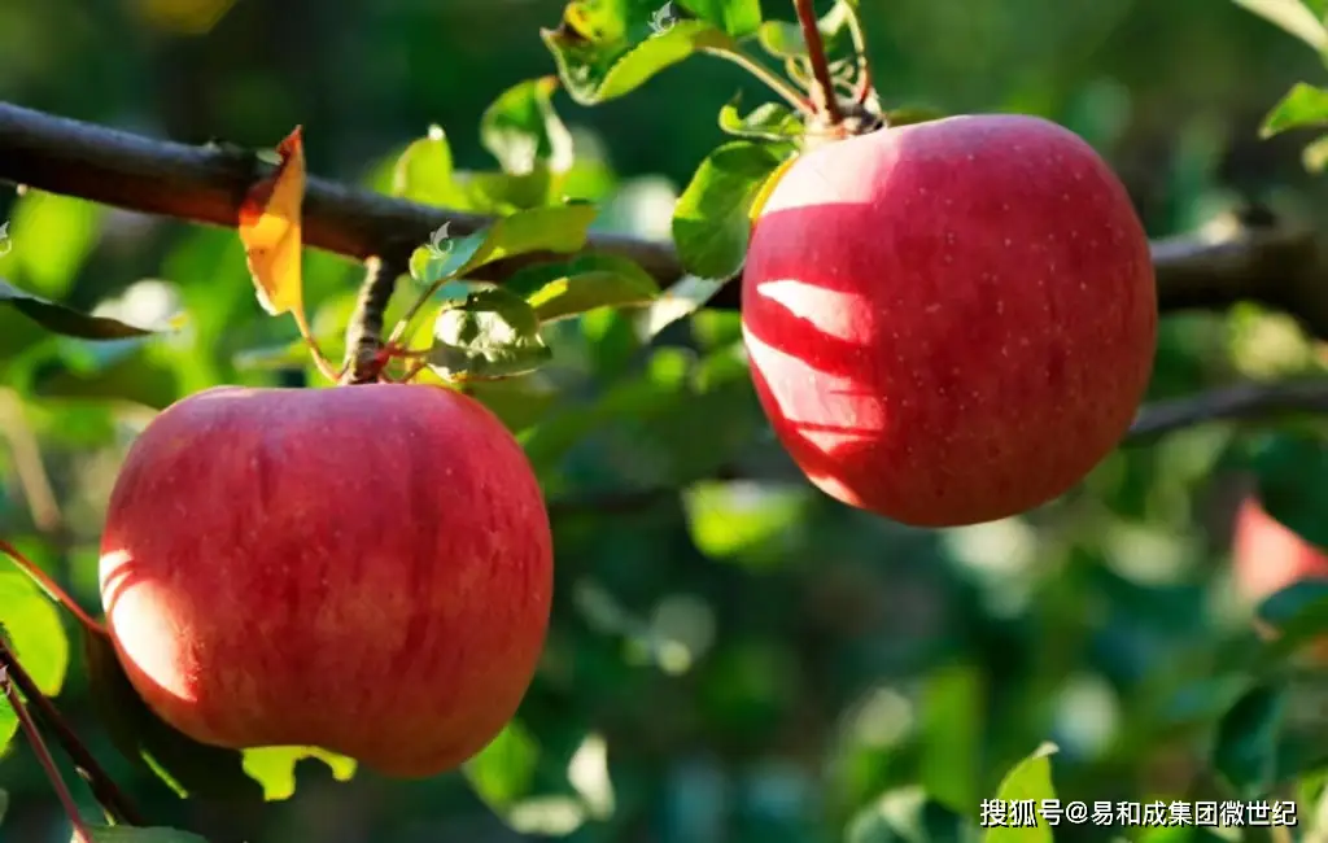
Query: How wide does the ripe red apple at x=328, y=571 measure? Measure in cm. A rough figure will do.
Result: 8
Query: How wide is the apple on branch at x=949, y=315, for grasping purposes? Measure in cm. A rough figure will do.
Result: 8
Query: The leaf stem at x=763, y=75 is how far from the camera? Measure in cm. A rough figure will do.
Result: 47
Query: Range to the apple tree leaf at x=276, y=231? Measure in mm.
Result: 451
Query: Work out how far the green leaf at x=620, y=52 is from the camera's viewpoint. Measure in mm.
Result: 473
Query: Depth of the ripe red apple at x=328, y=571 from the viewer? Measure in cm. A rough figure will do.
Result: 42
